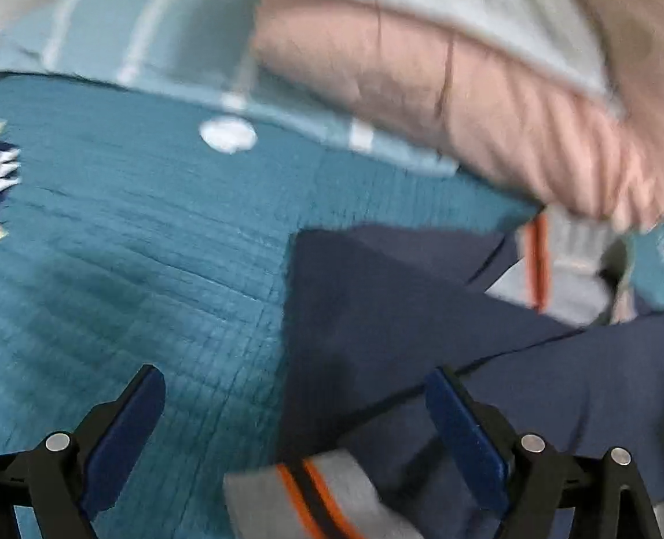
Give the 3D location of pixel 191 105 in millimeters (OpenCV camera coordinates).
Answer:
(-117, -142, 269)

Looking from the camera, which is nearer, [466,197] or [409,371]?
[409,371]

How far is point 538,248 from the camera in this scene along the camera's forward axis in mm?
232

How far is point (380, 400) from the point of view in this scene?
17.1cm

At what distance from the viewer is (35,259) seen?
0.176m

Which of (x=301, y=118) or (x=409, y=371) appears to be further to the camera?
(x=301, y=118)

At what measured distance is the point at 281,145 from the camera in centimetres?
26.3

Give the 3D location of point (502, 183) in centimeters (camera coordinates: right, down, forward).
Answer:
(14.7, -7.3, 27.7)

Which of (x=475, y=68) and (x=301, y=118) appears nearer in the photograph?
(x=475, y=68)

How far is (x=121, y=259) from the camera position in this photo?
19.2 cm

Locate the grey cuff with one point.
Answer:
[330, 530]

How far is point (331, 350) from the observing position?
17.7 centimetres

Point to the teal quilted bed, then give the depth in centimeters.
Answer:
(110, 270), 18.7 centimeters

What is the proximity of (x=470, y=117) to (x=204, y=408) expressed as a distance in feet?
0.843

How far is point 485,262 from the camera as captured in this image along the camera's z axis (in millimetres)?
232

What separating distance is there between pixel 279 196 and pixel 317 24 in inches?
4.93

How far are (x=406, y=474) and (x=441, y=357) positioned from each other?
67 millimetres

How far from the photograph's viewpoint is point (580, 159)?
0.232m

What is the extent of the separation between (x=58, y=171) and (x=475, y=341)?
0.316 metres
